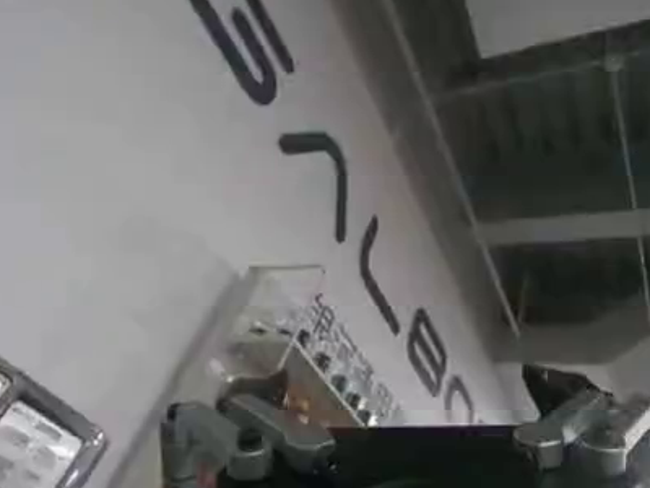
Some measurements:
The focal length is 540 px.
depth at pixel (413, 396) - 11 ft
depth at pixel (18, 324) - 5 ft
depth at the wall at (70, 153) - 6 ft
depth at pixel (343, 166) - 10 ft
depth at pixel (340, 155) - 10 ft
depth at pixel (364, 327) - 10 ft
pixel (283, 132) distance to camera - 8 ft
